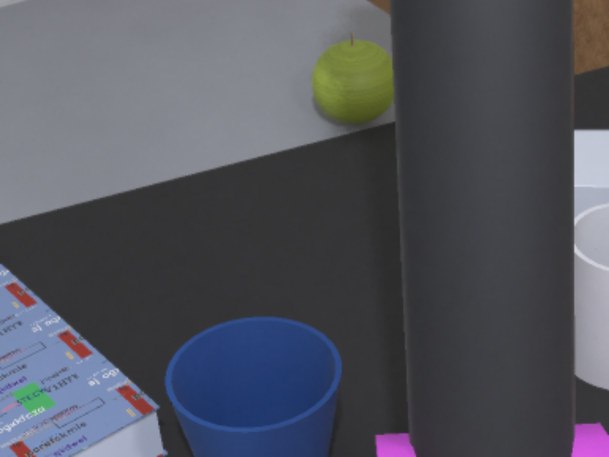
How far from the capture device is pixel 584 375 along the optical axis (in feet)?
2.374

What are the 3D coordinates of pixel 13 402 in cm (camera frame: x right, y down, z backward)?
(-16.0, 9.6, -69.0)

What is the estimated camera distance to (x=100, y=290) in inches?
32.81

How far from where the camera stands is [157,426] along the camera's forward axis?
687 mm

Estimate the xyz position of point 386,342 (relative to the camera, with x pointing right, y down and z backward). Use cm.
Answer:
(5.0, 6.9, -76.7)

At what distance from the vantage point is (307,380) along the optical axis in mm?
672

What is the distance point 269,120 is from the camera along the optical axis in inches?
39.91

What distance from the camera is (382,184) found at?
0.919 m

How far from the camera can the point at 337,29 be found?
45.16 inches

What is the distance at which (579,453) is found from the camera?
0.465m

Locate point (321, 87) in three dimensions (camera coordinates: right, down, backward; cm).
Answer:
(1.3, -10.7, -96.8)

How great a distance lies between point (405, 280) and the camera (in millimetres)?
457
